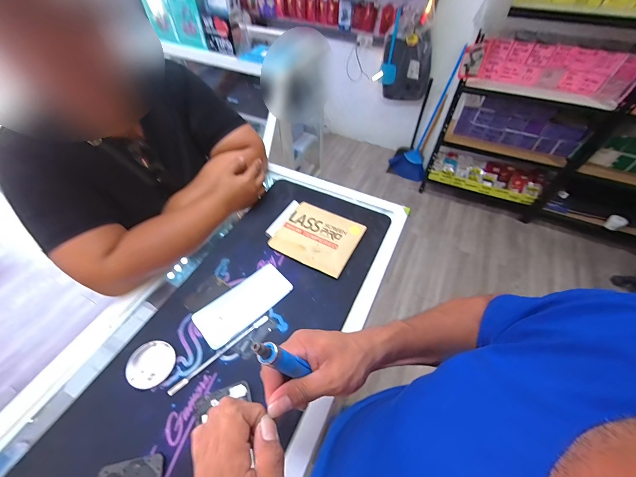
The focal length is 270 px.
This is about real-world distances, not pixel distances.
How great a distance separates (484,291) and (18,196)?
1915 millimetres

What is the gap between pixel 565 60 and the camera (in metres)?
1.243

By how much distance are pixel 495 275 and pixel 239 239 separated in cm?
172.5

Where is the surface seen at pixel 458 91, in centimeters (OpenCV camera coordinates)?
(79.0, -83.1, 151.6)

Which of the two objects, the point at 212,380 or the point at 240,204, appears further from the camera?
the point at 240,204

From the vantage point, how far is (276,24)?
1.929 m

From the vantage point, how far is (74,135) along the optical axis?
45.6 cm

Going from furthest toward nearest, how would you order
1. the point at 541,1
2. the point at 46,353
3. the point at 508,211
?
1. the point at 508,211
2. the point at 46,353
3. the point at 541,1

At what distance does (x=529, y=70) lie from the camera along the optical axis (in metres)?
1.382

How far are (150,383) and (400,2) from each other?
1.981 m

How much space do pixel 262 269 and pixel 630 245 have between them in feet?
7.648

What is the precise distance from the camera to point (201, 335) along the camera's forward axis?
1.413 feet

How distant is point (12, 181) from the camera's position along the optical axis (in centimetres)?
41.9

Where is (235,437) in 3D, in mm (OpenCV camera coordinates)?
(-69, 165, 222)

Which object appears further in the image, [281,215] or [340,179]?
[340,179]

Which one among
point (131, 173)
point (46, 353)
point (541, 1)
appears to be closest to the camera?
point (131, 173)

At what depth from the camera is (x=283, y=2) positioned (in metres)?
1.798

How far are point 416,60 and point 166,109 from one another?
1705mm

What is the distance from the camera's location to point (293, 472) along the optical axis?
333 millimetres

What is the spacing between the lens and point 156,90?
0.502 meters

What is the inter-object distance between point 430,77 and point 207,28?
1.361 m

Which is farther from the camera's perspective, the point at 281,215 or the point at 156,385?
the point at 281,215

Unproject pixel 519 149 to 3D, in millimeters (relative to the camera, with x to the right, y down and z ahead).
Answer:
(1288, -567, 1715)
